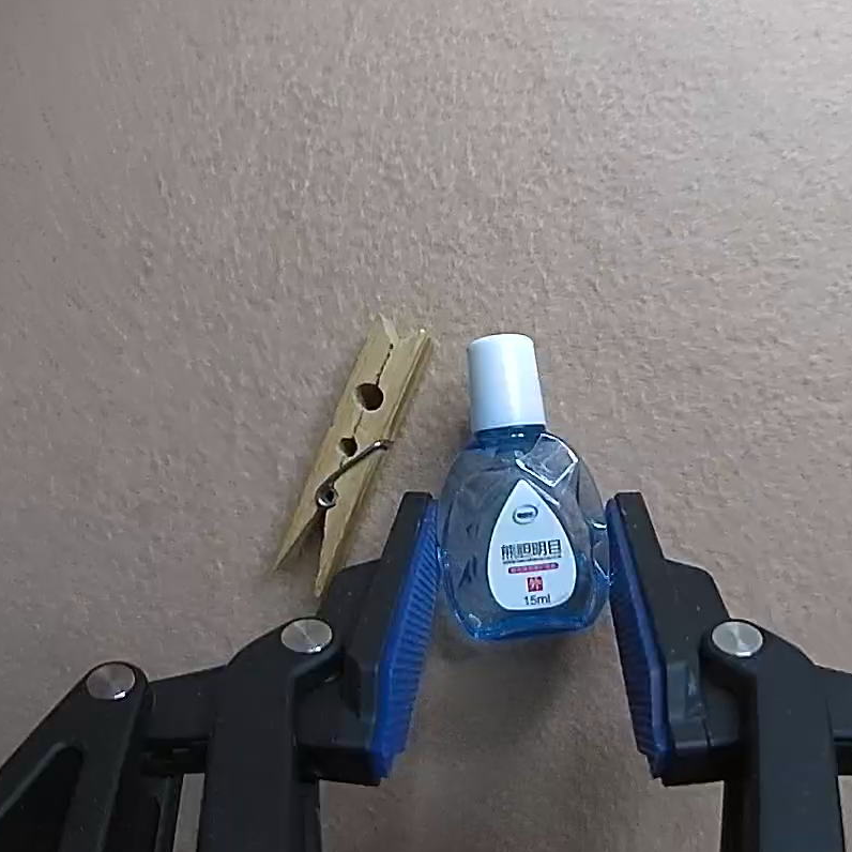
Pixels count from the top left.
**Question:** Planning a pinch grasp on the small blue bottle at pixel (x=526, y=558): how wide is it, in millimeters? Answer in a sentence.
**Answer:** The small blue bottle at pixel (x=526, y=558) is roughly 28 millimeters across.

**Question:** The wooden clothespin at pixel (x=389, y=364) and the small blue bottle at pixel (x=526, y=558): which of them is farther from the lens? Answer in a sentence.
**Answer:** Between the small blue bottle at pixel (x=526, y=558) and the wooden clothespin at pixel (x=389, y=364), the one that lies farther from the camera is the wooden clothespin.

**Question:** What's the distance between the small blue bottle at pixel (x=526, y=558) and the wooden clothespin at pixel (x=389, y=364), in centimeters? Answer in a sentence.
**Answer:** The estimated distance from the wooden clothespin at pixel (x=389, y=364) to the small blue bottle at pixel (x=526, y=558) is 4.7 centimeters.

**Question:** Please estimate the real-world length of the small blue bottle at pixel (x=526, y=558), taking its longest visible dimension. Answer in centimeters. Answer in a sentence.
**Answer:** Based on the photo, the length of the small blue bottle at pixel (x=526, y=558) is estimated at 5.6 centimeters.

